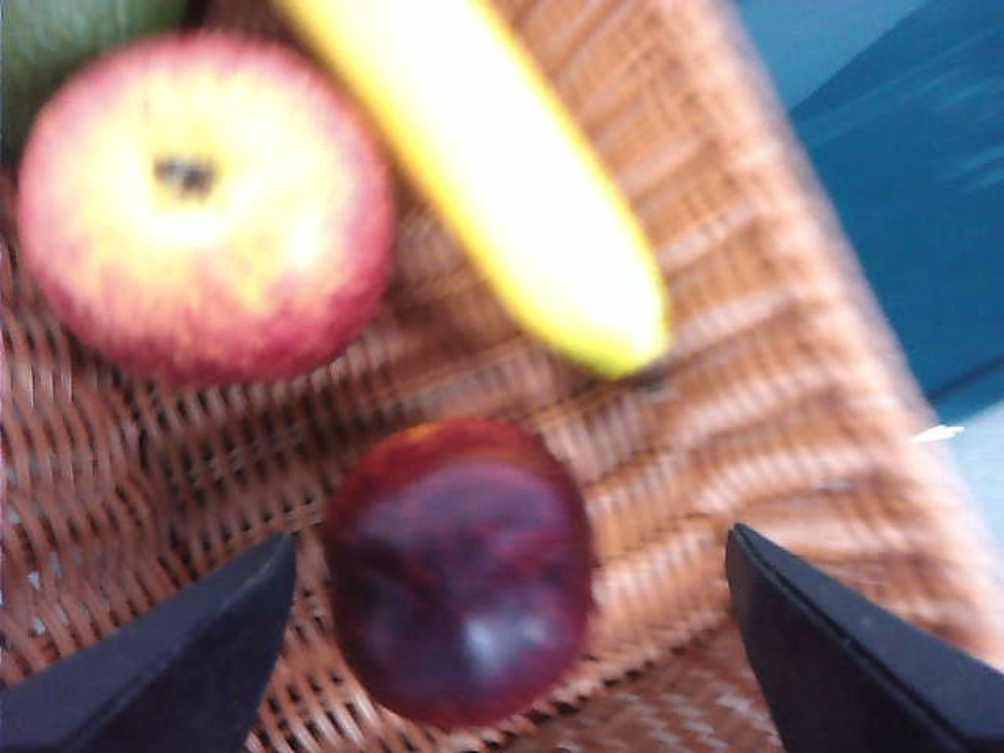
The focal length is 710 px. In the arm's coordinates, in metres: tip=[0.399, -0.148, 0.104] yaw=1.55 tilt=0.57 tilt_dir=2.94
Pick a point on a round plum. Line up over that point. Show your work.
Round plum: at (458, 568)
Spot straight below the gripper: (516, 547)
Error right in the image ≈ -0.010 m
Error up in the image ≈ -0.003 m
Image right, in the arm's axes = (cos(yaw), sin(yaw)) = (cos(1.55), sin(1.55)) = (0.021, 1.000)
Image up, in the arm's axes = (-sin(yaw), cos(yaw)) = (-1.000, 0.021)
Move = error right × image right + error up × image up = -0.010 × (0.021, 1.000) + (-0.003) × (-1.000, 0.021) = (0.003, -0.010) m
Target = tip + move = (0.399, -0.148) + (0.003, -0.010) = (0.402, -0.158) m
Length of the move = √(0.003² + (-0.010)²) = 0.010 m
Lined up already (within 0.02 m)? 0.010 < 0.02, so yes
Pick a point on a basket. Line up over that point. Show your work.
Basket: at (753, 394)
Spot straight below the gripper: (516, 547)
Error right in the image ≈ 0.062 m
Error up in the image ≈ 0.035 m
Image right, in the arm's axes = (cos(yaw), sin(yaw)) = (cos(1.55), sin(1.55)) = (0.021, 1.000)
Image up, in the arm's axes = (-sin(yaw), cos(yaw)) = (-1.000, 0.021)
Move = error right × image right + error up × image up = 0.062 × (0.021, 1.000) + 0.035 × (-1.000, 0.021) = (-0.034, 0.063) m
Target = tip + move = (0.399, -0.148) + (-0.034, 0.063) = (0.365, -0.085) m
Length of the move = √((-0.034)² + 0.063²) = 0.072 m
Lined up already (within 0.02 m)? 0.072 ≥ 0.02, so no
